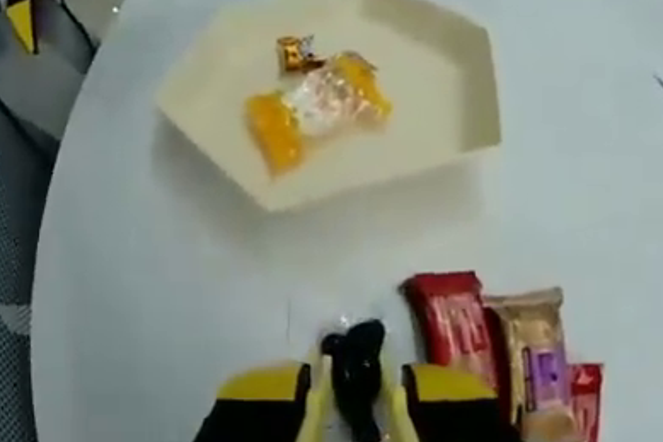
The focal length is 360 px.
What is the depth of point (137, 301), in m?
0.154
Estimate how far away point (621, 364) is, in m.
0.139
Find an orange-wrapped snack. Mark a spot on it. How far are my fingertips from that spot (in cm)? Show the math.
Where the fingertips would meet: pixel (389, 355), depth ≈ 12.8 cm
Orange-wrapped snack: pixel (338, 96), depth ≈ 19.8 cm
Forward = object depth - fingertip depth = 19.8 - 12.8 = 7.0 cm
Right of the fingertips ≈ -2.3 cm
Down from the fingertips ≈ -12.0 cm
Total distance = sqrt(forward^2 + right^2 + down^2) = sqrt(7.0^2 + (-2.3)^2 + (-12.0)^2) = 14.1 cm
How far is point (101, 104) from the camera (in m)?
0.230
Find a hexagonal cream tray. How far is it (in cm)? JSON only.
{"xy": [428, 53], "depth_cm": 24.5}
